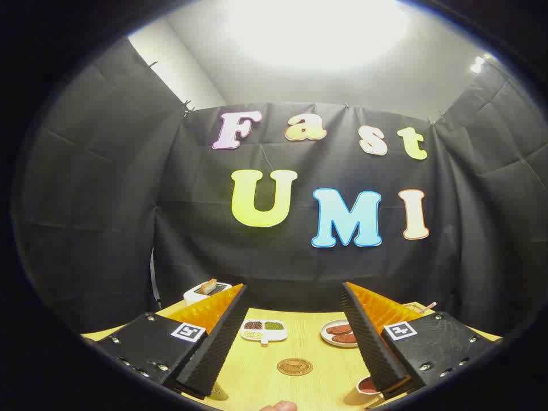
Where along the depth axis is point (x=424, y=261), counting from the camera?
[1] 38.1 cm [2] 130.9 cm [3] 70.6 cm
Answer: [3] 70.6 cm
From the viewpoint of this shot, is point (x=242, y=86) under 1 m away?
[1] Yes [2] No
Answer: [2] No
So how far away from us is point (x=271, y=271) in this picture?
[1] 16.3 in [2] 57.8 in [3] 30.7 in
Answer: [3] 30.7 in
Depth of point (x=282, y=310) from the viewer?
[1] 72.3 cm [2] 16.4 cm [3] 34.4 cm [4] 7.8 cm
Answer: [1] 72.3 cm
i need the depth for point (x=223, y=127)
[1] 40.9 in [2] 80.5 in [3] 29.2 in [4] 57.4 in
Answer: [1] 40.9 in
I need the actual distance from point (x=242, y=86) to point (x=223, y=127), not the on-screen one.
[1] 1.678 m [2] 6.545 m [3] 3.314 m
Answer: [1] 1.678 m
